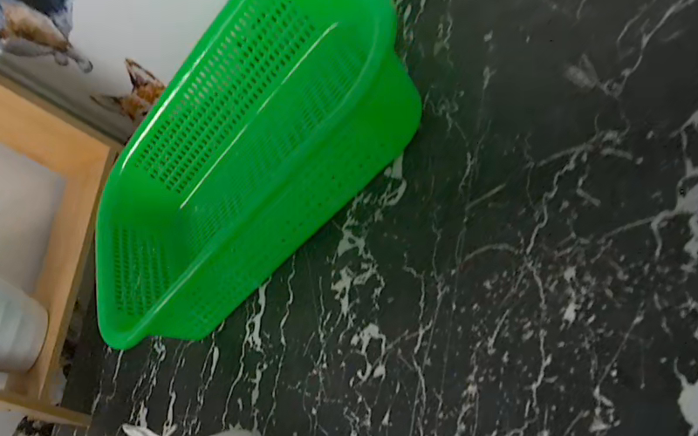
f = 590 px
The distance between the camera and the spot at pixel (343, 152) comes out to 47.7 centimetres.
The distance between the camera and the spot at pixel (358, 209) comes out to 52.6 centimetres.
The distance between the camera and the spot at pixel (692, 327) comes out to 34.7 centimetres.
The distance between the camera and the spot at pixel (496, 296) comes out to 41.4 centimetres.
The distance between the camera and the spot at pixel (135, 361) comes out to 66.2 centimetres.
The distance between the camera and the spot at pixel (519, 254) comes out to 41.9 centimetres.
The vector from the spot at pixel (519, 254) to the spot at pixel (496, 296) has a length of 2.8 centimetres.
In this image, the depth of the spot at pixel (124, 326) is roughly 54.8 centimetres.
